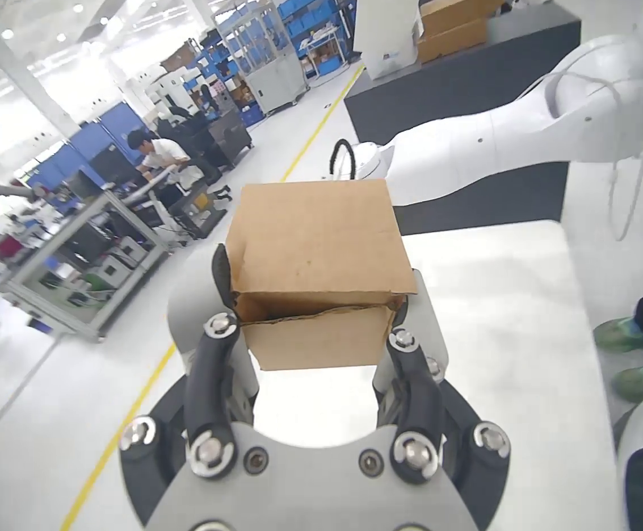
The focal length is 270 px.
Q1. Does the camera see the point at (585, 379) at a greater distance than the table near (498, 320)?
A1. No

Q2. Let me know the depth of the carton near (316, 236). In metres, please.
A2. 0.124m

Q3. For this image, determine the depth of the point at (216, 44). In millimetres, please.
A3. 5994mm

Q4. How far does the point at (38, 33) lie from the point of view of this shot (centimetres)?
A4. 501.0cm

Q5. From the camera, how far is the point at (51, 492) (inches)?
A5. 58.1in

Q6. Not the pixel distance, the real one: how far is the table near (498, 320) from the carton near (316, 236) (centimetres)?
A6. 49.5cm

